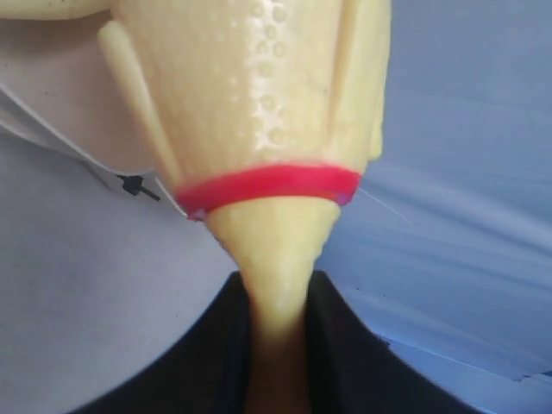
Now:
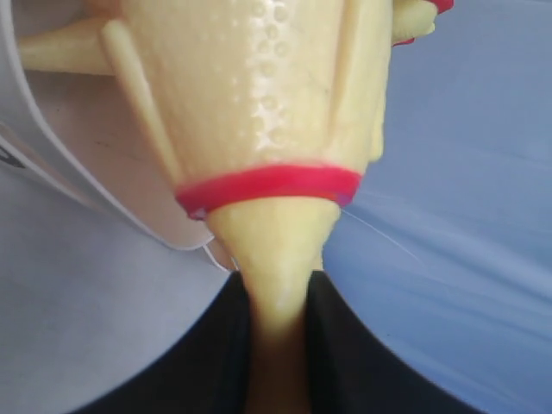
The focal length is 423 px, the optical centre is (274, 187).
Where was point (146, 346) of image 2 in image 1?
[130, 304]
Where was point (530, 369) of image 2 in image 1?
[519, 317]
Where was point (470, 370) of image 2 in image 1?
[463, 323]
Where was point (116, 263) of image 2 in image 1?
[88, 222]
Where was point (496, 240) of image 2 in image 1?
[473, 188]
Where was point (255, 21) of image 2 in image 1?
moved
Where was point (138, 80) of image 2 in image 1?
moved
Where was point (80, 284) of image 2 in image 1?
[52, 241]
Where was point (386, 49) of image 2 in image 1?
moved
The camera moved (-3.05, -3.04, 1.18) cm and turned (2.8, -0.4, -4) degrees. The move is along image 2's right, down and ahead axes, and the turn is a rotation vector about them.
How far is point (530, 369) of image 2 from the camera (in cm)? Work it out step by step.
Same point in image 1: (519, 317)
Lens distortion: small
Corrected for the turn = (519, 317) rotated by (-2.8, 0.4, 4) degrees = (517, 358)
Disparity in x = 517 - 530 = -13 px
Pixels from centre = 517 - 274 = 243 px
Depth = (focal length * move right - pixels from centre * move ahead) / disparity = (423 * (-3.05) - 243 * 1.18) / (-13) = (-1290.15 - 286.74) / (-13) = -1576.89 / (-13) = 121.3 cm
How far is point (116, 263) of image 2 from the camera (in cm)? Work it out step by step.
Same point in image 1: (88, 222)
Lens distortion: small
Corrected for the turn = (88, 222) rotated by (-2.8, 0.4, 4) degrees = (88, 230)
Disparity in y = 230 - 263 = -33 px
Pixels from centre = 230 - 187 = 43 px
Depth = (focal length * move down - pixels from centre * move ahead) / disparity = (423 * (-3.04) - 43 * 1.18) / (-33) = (-1285.92 - 50.74) / (-33) = -1336.66 / (-33) = 40.5 cm
